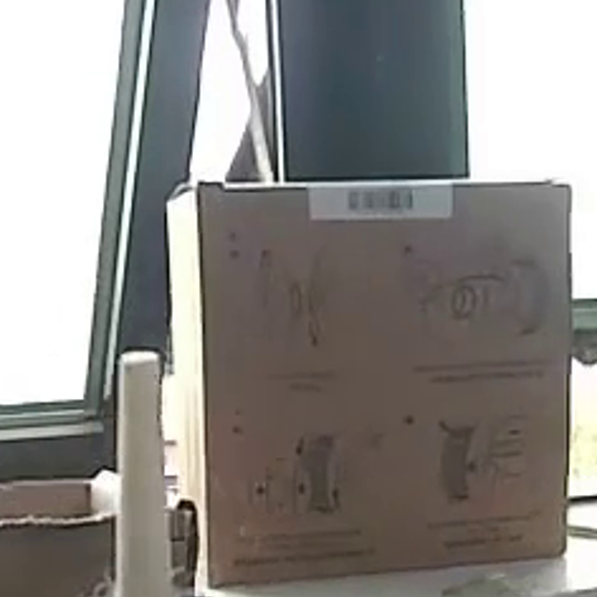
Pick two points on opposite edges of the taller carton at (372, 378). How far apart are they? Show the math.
Real size ~ 18.1 cm
Edge pixels: (368, 184), (376, 569)
Size in the image = sqrt((376 - 368)**2 + (569 - 184)**2) = 385 px
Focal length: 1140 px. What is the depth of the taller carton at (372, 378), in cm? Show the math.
Depth = focal length * real size / size in the image = 1140 * 18.1 / 385 = 53.6 cm
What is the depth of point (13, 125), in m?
0.76
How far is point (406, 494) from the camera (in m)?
0.55
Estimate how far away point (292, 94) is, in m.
0.65
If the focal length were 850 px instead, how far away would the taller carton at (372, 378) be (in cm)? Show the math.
Depth = focal length * real size / size in the image = 850 * 18.1 / 385 = 40.0 cm
